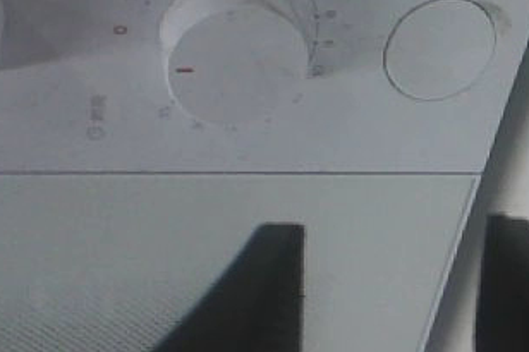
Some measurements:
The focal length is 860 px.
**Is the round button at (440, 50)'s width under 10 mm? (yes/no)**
No.

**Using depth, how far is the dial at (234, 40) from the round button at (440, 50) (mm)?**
~67 mm.

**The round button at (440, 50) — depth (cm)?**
~25.4 cm.

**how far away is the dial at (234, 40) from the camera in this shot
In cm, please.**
~21.5 cm.

